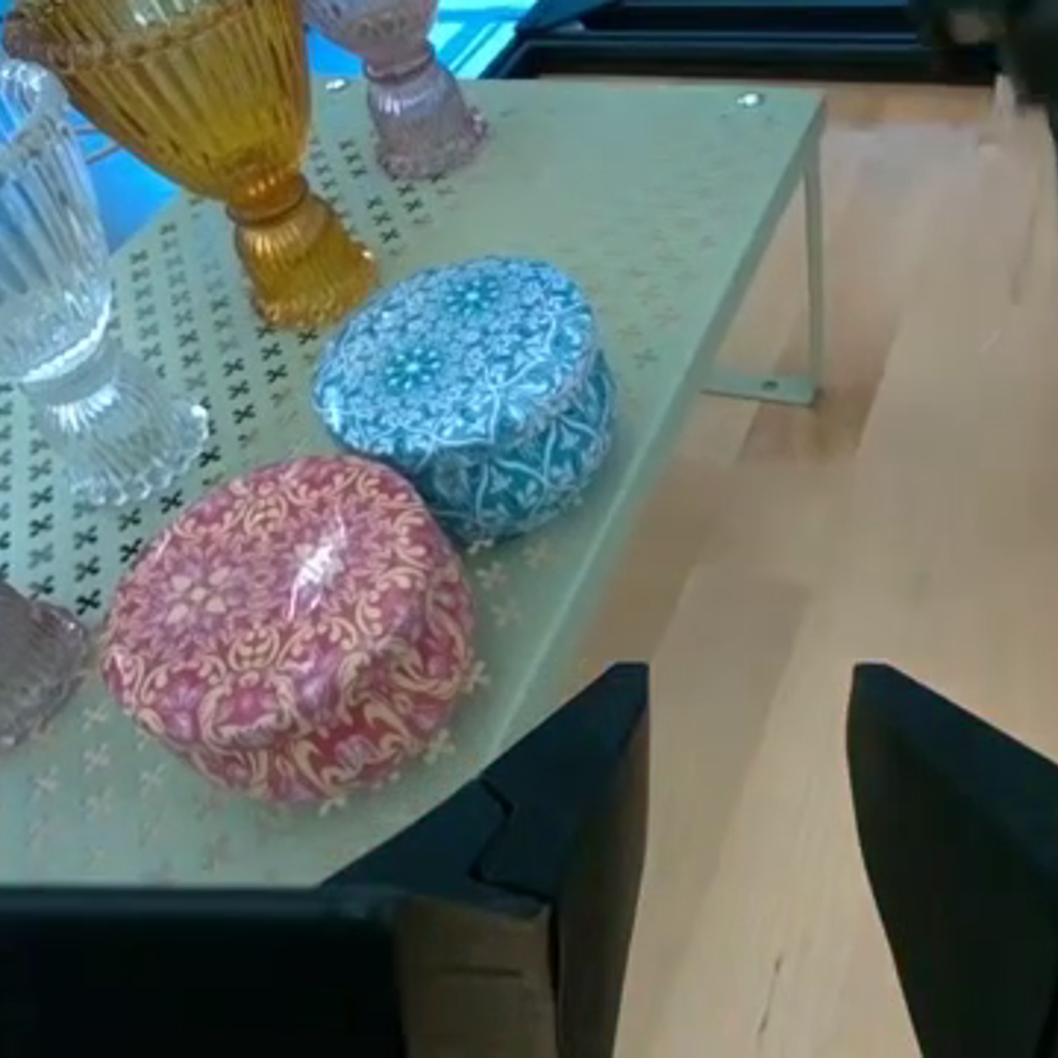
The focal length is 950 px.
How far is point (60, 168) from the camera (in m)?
0.190
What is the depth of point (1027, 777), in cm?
7.6
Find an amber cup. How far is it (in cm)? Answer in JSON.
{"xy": [183, 72], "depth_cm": 22.1}
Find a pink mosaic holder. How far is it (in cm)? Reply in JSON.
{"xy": [286, 645], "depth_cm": 16.1}
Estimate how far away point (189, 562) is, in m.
0.176
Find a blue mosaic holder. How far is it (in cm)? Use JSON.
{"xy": [462, 392], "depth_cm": 19.0}
